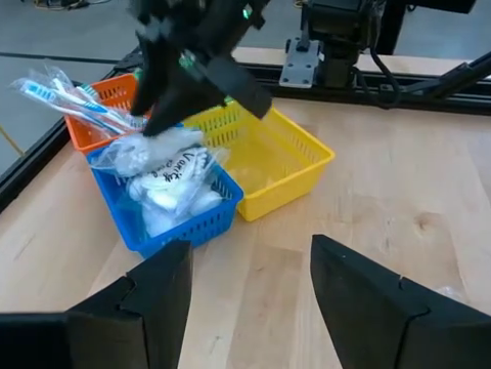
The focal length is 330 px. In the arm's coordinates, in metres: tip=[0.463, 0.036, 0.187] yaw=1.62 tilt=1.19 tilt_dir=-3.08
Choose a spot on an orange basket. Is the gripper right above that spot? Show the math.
Orange basket: pixel (99, 122)
Spot straight below the gripper: below the picture
Gap right in the picture ≈ -0.173 m
Gap up in the picture ≈ 0.311 m
Picture right, in the arm's axes = (cos(yaw), sin(yaw)) = (cos(1.62), sin(1.62)) = (-0.049, 0.999)
Picture up, in the arm's axes = (-sin(yaw), cos(yaw)) = (-0.999, -0.049)
Move = gap right × picture right + gap up × picture up = -0.173 × (-0.049, 0.999) + 0.311 × (-0.999, -0.049) = (-0.302, -0.188) m
Target = tip + move = (0.463, 0.036) + (-0.302, -0.188) = (0.161, -0.152) m
Length of the move = √((-0.302)² + (-0.188)²) = 0.356 m
Lined up (within 0.02 m)? 0.356 ≥ 0.02, so no
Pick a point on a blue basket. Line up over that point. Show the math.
Blue basket: pixel (195, 221)
Spot straight below the gripper: below the picture
Gap right in the picture ≈ -0.038 m
Gap up in the picture ≈ 0.136 m
Picture right, in the arm's axes = (cos(yaw), sin(yaw)) = (cos(1.62), sin(1.62)) = (-0.049, 0.999)
Picture up, in the arm's axes = (-sin(yaw), cos(yaw)) = (-0.999, -0.049)
Move = gap right × picture right + gap up × picture up = -0.038 × (-0.049, 0.999) + 0.136 × (-0.999, -0.049) = (-0.134, -0.045) m
Target = tip + move = (0.463, 0.036) + (-0.134, -0.045) = (0.329, -0.009) m
Length of the move = √((-0.134)² + (-0.045)²) = 0.141 m
Lined up already (within 0.02 m)? 0.141 ≥ 0.02, so no
